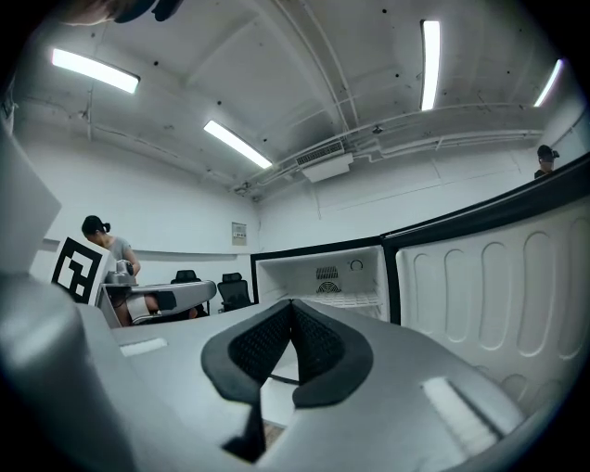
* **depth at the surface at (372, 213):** 2.595 m
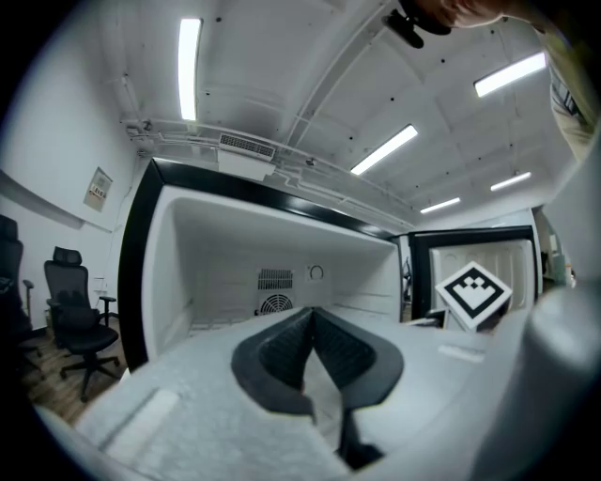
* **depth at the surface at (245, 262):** 0.298 m
